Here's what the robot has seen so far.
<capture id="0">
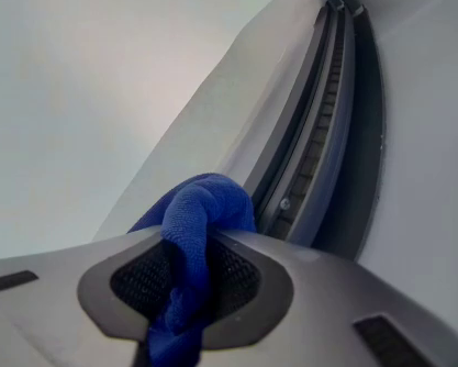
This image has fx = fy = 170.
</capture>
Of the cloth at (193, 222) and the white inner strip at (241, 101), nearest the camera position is the cloth.
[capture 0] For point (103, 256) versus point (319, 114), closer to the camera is point (103, 256).
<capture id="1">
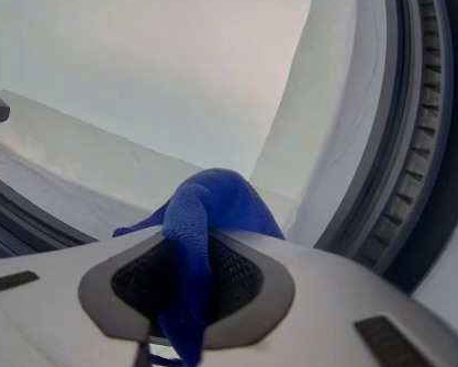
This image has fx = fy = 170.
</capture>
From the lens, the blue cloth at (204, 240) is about nine centimetres away.
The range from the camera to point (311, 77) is eleven centimetres.
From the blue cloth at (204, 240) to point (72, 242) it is eight centimetres.
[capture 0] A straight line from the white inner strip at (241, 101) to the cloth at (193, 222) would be eleven centimetres long.
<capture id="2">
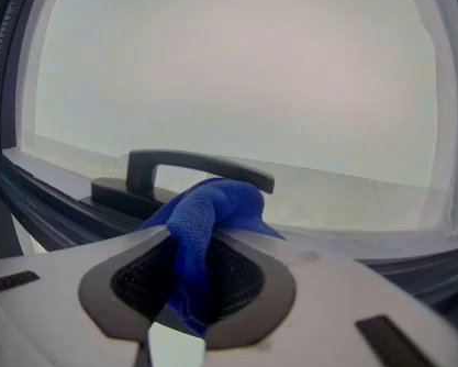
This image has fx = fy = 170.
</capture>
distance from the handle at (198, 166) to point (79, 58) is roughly twenty-four centimetres
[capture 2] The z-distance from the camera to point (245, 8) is eleven centimetres.
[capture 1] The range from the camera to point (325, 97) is twelve centimetres.
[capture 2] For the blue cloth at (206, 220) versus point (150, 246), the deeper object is the blue cloth at (206, 220).
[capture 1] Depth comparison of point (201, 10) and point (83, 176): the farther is point (83, 176).
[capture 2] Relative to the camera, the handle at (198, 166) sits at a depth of twelve centimetres.
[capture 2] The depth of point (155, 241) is eight centimetres.
